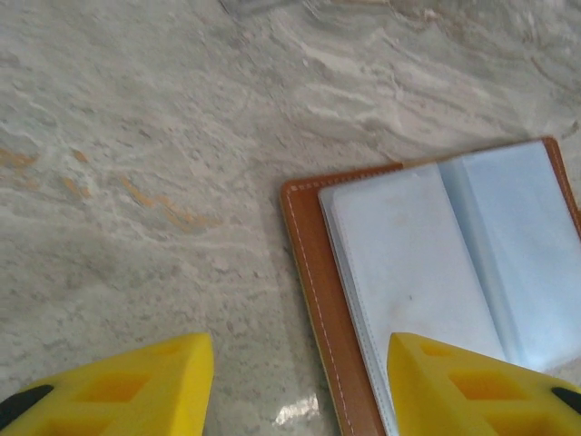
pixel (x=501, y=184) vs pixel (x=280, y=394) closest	pixel (x=280, y=394)
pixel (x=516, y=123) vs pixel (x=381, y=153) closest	pixel (x=381, y=153)
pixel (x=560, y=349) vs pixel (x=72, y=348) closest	pixel (x=72, y=348)
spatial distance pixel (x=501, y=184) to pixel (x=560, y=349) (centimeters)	7.6
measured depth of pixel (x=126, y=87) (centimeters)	11.2
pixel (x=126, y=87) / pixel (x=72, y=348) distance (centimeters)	7.9
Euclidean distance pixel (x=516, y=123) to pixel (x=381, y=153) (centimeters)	9.7
